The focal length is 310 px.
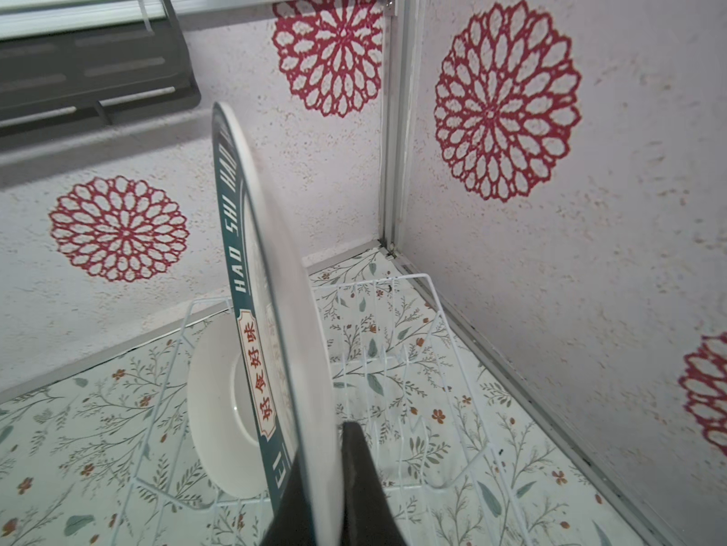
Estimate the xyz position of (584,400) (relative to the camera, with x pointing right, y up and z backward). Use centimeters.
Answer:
(28.3, -15.4, -42.9)

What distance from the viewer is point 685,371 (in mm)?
321

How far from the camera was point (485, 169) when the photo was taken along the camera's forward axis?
435 millimetres

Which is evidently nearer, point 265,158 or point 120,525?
point 120,525

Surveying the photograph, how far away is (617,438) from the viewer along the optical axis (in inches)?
15.99

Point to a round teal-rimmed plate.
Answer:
(278, 292)

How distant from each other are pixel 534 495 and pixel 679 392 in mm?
171

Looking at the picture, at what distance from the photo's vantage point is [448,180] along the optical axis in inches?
19.78

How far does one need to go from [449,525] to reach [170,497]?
316 millimetres

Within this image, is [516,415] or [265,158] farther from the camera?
[265,158]

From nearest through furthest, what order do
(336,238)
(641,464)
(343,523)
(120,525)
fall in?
(343,523) → (120,525) → (641,464) → (336,238)

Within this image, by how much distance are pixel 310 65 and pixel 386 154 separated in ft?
0.648

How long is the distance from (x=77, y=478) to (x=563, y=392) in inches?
25.45

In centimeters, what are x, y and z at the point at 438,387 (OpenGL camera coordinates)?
(10.2, -14.9, -44.2)

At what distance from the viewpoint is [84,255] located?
0.410 meters

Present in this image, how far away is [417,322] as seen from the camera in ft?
1.698

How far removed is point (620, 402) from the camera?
0.388 metres

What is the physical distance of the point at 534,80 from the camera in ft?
1.111
